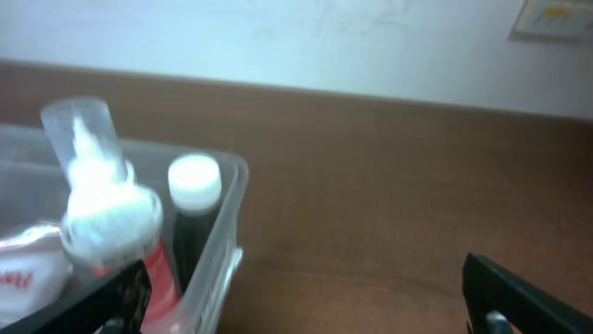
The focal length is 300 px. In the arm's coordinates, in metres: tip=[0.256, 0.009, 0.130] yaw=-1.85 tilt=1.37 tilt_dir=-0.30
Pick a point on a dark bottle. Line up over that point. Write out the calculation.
Dark bottle: pixel (195, 171)
Spot straight below the gripper: below the image
Error right in the image ≈ -0.056 m
Error up in the image ≈ 0.084 m
Image right, in the arm's axes = (cos(yaw), sin(yaw)) = (cos(-1.85), sin(-1.85)) = (-0.276, -0.961)
Image up, in the arm's axes = (-sin(yaw), cos(yaw)) = (0.961, -0.276)
Move = error right × image right + error up × image up = -0.056 × (-0.276, -0.961) + 0.084 × (0.961, -0.276) = (0.096, 0.031) m
Target = tip + move = (0.256, 0.009) + (0.096, 0.031) = (0.352, 0.040) m
Length of the move = √(0.096² + 0.031²) = 0.101 m
Lined up to begin with (within 0.02 m)? 0.101 ≥ 0.02, so no
